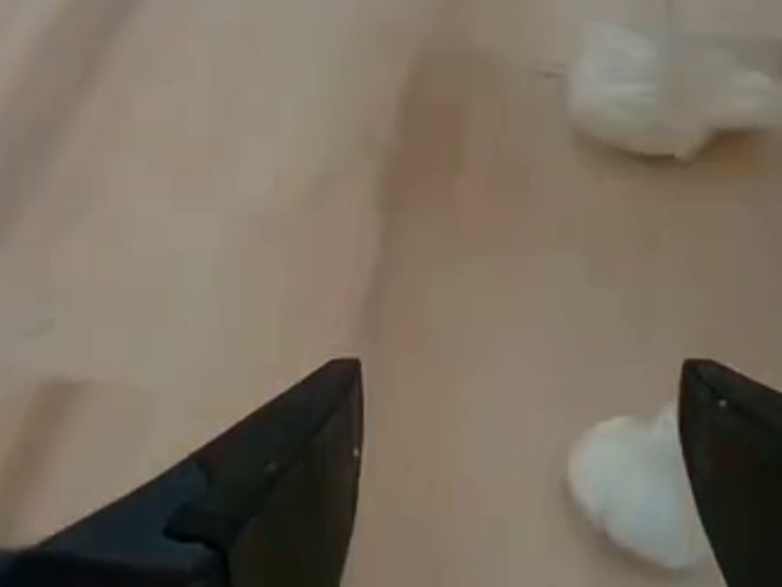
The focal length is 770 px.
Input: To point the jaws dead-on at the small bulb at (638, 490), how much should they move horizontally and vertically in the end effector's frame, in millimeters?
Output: right by 34; down by 63
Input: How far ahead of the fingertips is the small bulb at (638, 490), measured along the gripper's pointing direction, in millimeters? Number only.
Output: 65
